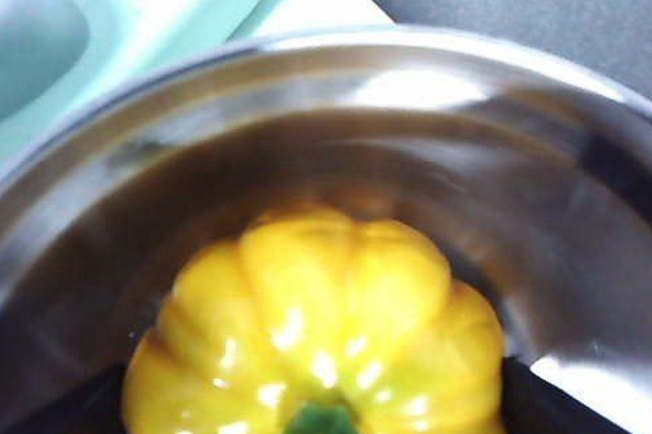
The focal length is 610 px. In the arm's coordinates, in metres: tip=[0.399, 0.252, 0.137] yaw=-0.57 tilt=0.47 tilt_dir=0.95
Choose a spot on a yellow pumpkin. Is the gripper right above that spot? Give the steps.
Yellow pumpkin: pixel (314, 332)
Going straight down, the gripper lands at: (317, 382)
Error right in the image ≈ -0.003 m
Error up in the image ≈ 0.011 m
Image right, in the arm's axes = (cos(yaw), sin(yaw)) = (cos(-0.57), sin(-0.57)) = (0.842, -0.540)
Image up, in the arm's axes = (-sin(yaw), cos(yaw)) = (0.540, 0.842)
Move = error right · image right + error up · image up = -0.003 · (0.842, -0.540) + 0.011 · (0.540, 0.842) = (0.003, 0.011) m
Target = tip + move = (0.399, 0.252) + (0.003, 0.011) = (0.402, 0.263) m
Distance to move = √(0.003² + 0.011²) = 0.011 m
Lined up (within 0.02 m)? 0.011 < 0.02, so yes
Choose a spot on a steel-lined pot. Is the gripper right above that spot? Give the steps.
Steel-lined pot: pixel (275, 115)
Going straight down, the gripper lands at: (317, 382)
Error right in the image ≈ -0.009 m
Error up in the image ≈ 0.047 m
Image right, in the arm's axes = (cos(yaw), sin(yaw)) = (cos(-0.57), sin(-0.57)) = (0.842, -0.540)
Image up, in the arm's axes = (-sin(yaw), cos(yaw)) = (0.540, 0.842)
Move = error right · image right + error up · image up = -0.009 · (0.842, -0.540) + 0.047 · (0.540, 0.842) = (0.018, 0.044) m
Target = tip + move = (0.399, 0.252) + (0.018, 0.044) = (0.417, 0.296) m
Distance to move = √(0.018² + 0.044²) = 0.048 m
Lined up (within 0.02 m)? 0.048 ≥ 0.02, so no
